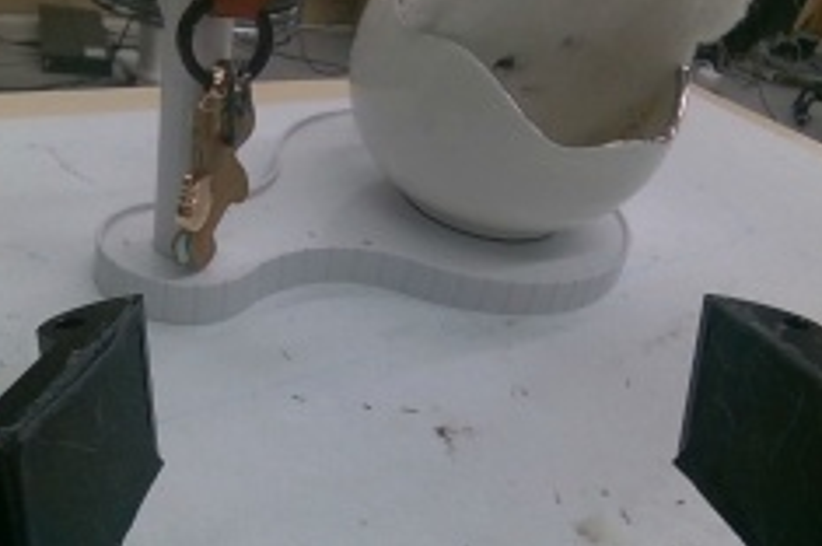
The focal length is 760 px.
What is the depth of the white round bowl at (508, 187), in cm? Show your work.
Physical size: about 12.5 cm
Edge pixels: (358, 29), (638, 188)
Apparent size = sqrt((638 - 358)^2 + (188 - 29)^2) = 322 px
Distance = focal length * physical size / apparent size = 760 * 12.5 / 322 = 29.5 cm
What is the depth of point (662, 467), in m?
0.249
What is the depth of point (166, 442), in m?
0.214
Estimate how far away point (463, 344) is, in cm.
28.1
